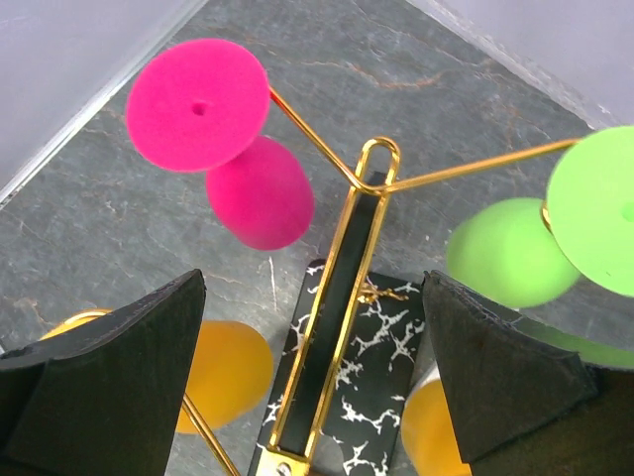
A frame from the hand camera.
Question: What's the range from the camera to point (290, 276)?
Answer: 463 millimeters

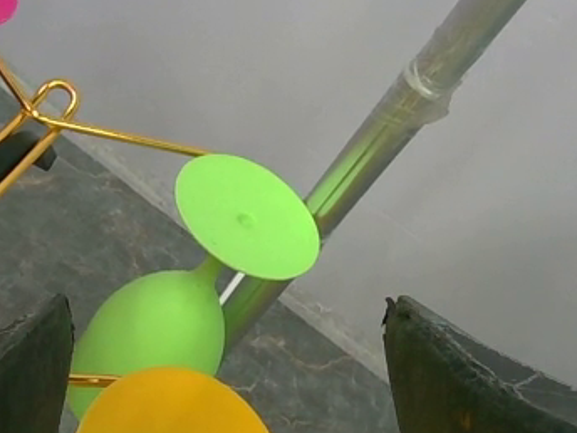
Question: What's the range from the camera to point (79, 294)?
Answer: 558 millimeters

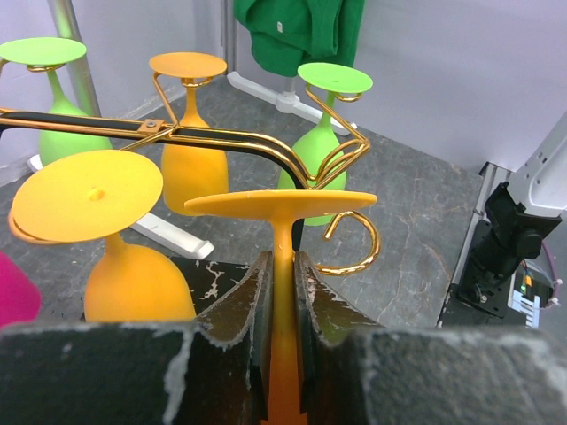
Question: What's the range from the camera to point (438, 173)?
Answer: 742 millimeters

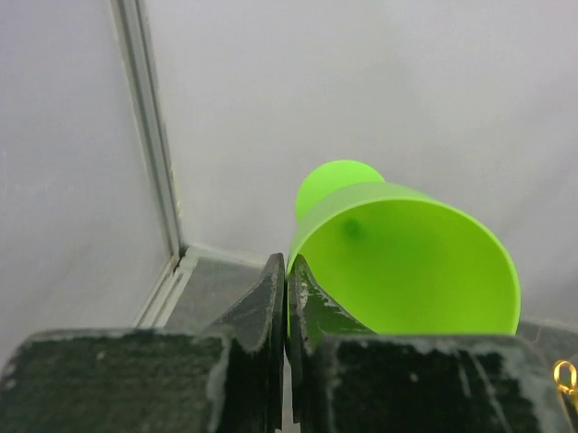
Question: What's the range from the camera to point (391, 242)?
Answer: 175 millimeters

